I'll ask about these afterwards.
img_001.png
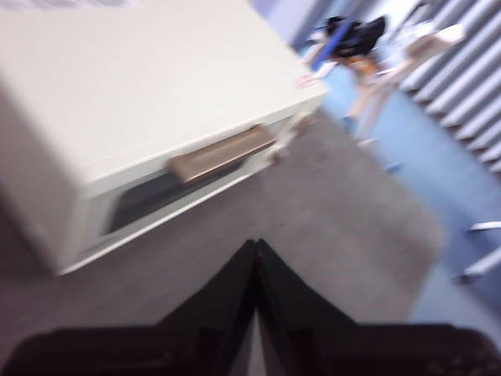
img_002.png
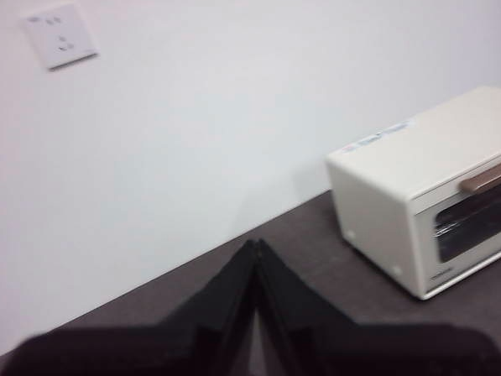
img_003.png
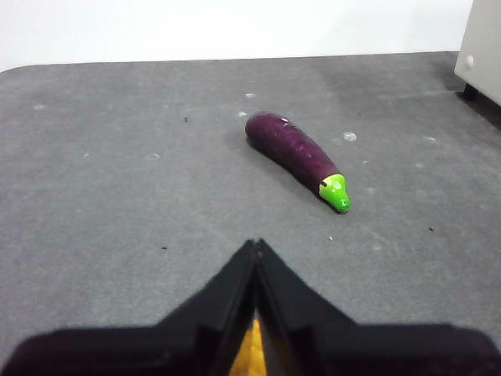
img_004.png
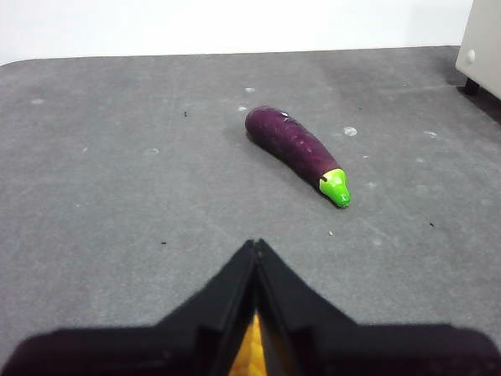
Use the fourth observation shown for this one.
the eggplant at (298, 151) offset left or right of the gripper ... 4.1 cm right
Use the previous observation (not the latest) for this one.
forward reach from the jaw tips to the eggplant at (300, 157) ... 24.3 cm
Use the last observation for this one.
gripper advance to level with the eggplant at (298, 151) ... 24.5 cm
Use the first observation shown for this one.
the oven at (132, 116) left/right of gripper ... left
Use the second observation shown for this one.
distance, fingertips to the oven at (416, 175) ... 44.0 cm
